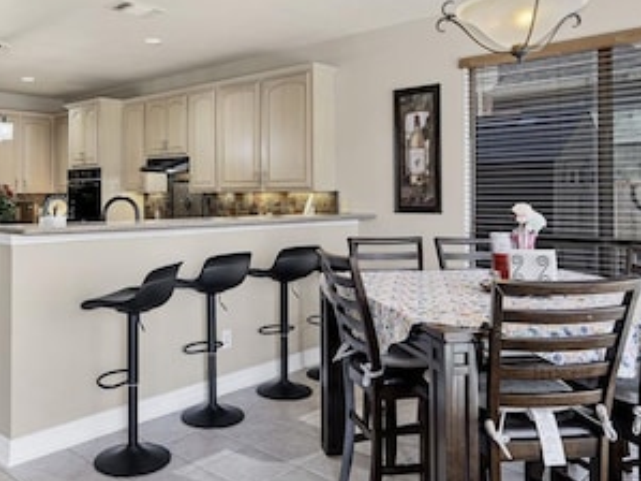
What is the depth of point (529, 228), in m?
2.65
